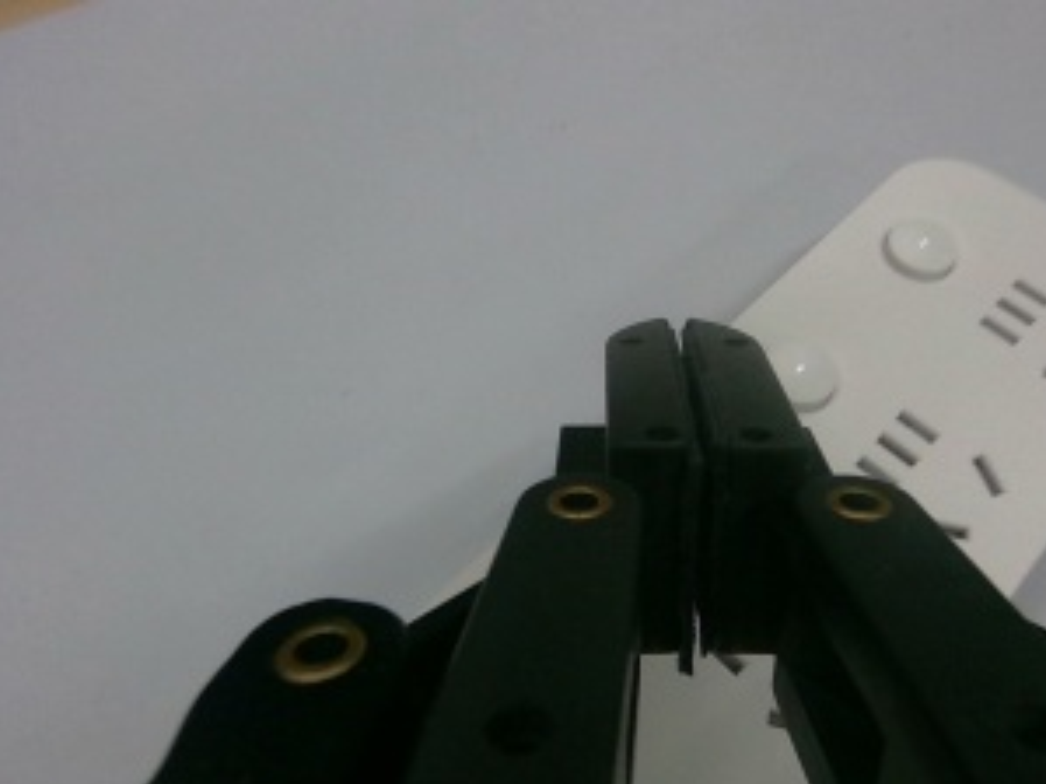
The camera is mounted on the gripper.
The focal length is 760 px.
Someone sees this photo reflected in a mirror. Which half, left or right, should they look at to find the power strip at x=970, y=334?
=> left
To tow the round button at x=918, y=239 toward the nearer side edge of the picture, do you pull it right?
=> yes
